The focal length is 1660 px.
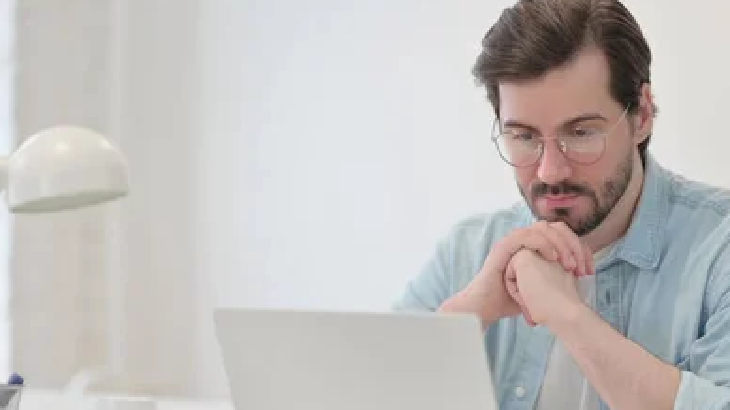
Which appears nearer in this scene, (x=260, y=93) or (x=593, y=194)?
(x=593, y=194)

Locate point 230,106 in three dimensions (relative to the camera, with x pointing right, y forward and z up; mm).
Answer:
(-365, 4509, 268)

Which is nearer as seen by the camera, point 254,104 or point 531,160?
point 531,160

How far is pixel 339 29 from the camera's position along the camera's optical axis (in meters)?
4.33

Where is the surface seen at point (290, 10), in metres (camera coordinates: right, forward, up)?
(-0.20, 4.40, 0.52)

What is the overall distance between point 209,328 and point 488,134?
0.97 meters

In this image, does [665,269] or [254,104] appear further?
[254,104]

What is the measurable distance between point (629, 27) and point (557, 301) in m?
0.40

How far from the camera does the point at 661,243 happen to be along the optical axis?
75.4 inches

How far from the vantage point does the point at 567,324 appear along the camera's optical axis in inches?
66.6

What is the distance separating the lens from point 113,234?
449cm

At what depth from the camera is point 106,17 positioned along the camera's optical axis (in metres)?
4.49

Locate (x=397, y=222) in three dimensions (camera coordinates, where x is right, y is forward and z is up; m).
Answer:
(0.08, 4.25, -0.05)

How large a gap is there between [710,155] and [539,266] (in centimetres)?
217

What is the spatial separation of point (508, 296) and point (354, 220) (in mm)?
2503

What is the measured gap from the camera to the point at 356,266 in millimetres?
4295

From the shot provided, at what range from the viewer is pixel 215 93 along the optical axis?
4525 mm

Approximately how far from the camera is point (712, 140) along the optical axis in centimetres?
383

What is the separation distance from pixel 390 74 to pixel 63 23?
2.87ft

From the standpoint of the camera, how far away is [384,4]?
4269 millimetres

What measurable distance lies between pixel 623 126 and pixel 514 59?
153 mm
